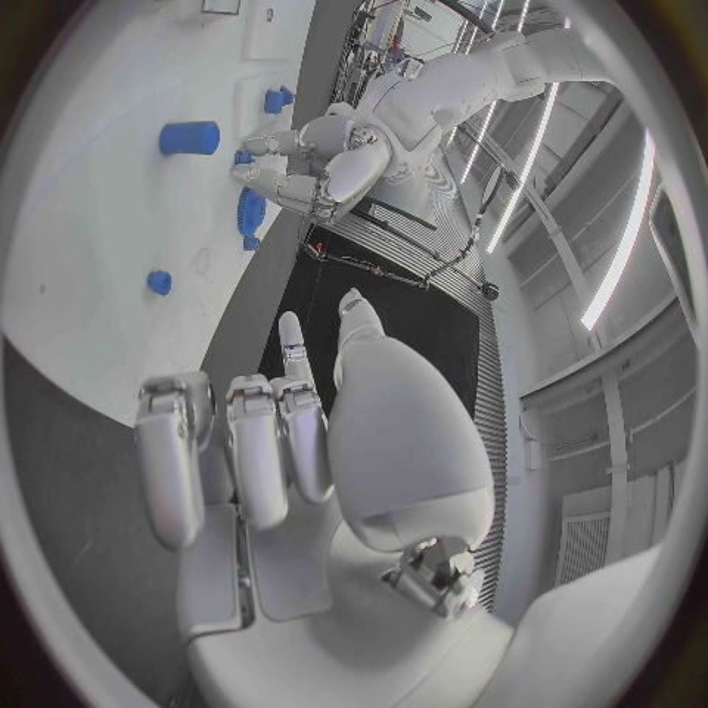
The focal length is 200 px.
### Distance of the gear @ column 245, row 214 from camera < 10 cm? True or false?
false

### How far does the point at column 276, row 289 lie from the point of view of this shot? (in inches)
22.5 in or so.

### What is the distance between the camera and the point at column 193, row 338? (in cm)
19.4 cm, roughly.

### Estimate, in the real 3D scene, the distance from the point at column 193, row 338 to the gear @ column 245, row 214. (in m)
Roughly 0.138 m in a straight line.

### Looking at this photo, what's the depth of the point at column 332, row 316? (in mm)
922 mm from the camera.

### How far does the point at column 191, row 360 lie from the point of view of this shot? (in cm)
Somewhere near 19.6 cm.

